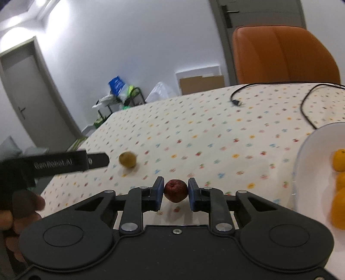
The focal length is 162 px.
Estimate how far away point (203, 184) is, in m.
0.182
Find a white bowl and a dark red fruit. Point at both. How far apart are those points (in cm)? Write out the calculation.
White bowl: at (310, 155), depth ≈ 12.1 cm
Dark red fruit: at (176, 190), depth ≈ 12.0 cm
Difference across the image ≈ 13.8 cm
Depth difference = 12.1 - 12.0 = 0.1 cm
Straight-line distance = sqrt(difference across the image^2 + depth difference^2) = sqrt(13.8^2 + 0.1^2) = 13.8 cm
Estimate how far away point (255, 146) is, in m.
0.200
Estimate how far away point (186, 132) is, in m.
0.277
